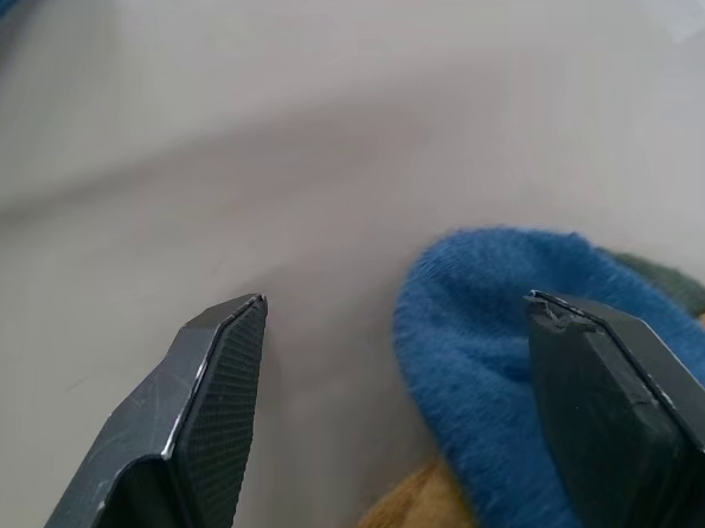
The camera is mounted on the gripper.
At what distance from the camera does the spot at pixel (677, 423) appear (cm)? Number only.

5.8

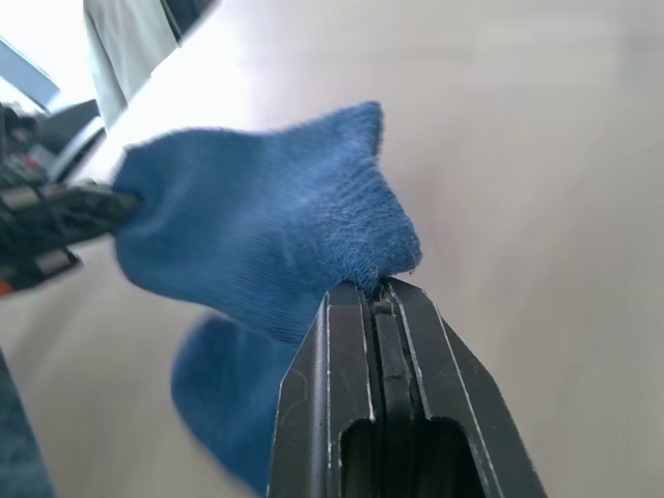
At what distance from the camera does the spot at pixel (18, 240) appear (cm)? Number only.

20.3

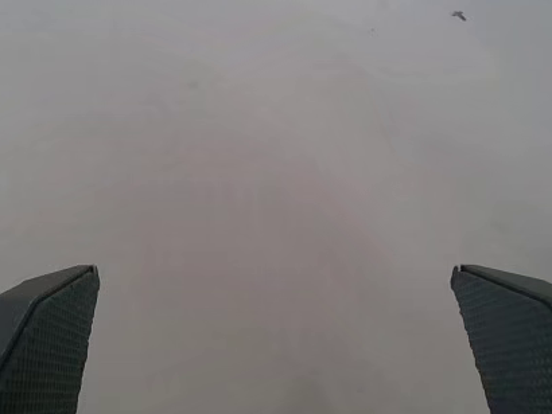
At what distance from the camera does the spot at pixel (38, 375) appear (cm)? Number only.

6.7

